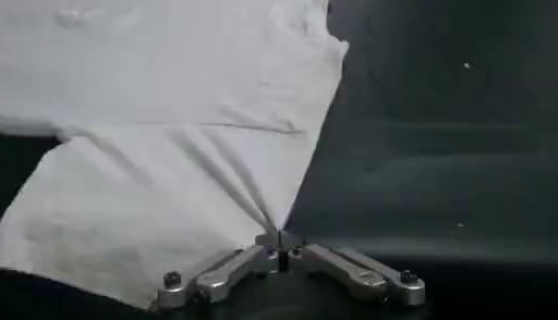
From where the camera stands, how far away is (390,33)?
46.4 cm

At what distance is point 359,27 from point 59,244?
0.412 meters

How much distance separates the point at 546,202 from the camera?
281mm

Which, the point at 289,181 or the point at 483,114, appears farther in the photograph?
the point at 483,114

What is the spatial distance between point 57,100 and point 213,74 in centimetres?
14.8

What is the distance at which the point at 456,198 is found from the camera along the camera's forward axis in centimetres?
27.8

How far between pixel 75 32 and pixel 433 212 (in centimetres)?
42.1

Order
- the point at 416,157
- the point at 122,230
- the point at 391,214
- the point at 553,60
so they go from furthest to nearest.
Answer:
the point at 553,60, the point at 416,157, the point at 391,214, the point at 122,230

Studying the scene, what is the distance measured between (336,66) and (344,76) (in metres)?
0.020

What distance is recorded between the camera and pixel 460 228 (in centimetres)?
26.0

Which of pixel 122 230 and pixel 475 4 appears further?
pixel 475 4

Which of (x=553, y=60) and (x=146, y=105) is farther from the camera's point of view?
(x=553, y=60)

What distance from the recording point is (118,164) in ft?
0.866

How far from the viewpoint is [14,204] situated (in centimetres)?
23.4

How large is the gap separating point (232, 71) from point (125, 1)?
21.9 centimetres

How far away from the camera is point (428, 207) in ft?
0.888

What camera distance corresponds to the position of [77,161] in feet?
0.860

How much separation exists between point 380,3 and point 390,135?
288mm

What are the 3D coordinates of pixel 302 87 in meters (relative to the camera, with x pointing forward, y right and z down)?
(0.367, 0.023, -0.073)

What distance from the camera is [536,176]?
30.1 centimetres

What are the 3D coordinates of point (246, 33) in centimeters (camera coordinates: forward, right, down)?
(43.2, -3.9, -15.3)

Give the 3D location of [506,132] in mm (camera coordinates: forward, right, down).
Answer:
(340, 210, -26)

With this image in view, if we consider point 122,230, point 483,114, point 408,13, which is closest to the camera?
point 122,230
